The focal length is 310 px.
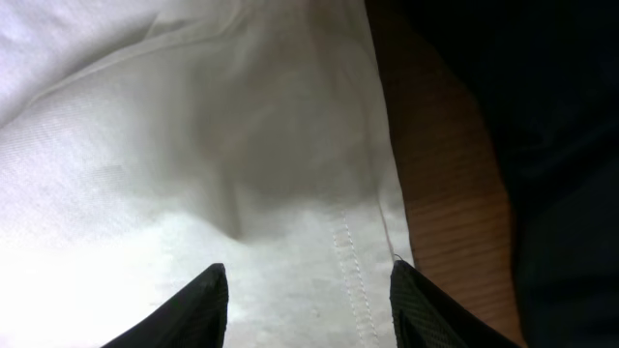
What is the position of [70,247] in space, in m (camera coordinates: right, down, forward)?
(-0.090, 0.029, 0.119)

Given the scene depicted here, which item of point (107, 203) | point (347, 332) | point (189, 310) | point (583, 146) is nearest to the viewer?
point (189, 310)

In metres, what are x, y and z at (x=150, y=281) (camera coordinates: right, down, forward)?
(-0.062, 0.044, 0.124)

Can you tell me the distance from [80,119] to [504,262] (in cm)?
17.0

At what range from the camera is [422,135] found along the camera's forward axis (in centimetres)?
11.3

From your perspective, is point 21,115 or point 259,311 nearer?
point 21,115

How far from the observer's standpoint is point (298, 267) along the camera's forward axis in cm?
12.5

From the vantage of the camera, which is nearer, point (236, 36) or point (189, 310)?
point (189, 310)

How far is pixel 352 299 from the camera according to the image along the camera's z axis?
0.13 metres

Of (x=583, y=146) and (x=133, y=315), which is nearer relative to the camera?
(x=583, y=146)

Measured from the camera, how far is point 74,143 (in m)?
0.11

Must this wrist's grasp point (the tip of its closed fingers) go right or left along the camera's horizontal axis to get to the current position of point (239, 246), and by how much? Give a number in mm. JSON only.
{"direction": "left", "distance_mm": 26}

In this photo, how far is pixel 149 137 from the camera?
10.8 centimetres

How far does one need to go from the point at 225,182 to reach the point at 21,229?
79 mm

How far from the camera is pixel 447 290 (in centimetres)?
13.3

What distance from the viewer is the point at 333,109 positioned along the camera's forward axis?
0.353ft

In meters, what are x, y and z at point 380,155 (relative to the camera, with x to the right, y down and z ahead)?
(0.027, -0.006, 0.114)

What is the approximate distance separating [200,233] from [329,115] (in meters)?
0.07

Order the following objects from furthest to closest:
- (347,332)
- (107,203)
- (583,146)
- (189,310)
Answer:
(347,332), (107,203), (583,146), (189,310)

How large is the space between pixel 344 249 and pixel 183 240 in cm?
6.2

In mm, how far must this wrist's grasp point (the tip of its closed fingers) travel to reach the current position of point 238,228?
38

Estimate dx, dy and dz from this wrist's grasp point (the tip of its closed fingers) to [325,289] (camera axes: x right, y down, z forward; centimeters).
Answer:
(0.8, 1.3, 3.4)

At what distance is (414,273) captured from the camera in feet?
0.27

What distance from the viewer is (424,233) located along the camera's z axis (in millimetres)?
125

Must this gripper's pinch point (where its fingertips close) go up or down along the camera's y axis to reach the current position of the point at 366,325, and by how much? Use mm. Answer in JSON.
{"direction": "down", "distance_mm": 31}

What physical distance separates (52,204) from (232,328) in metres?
0.08

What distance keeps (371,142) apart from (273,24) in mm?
51
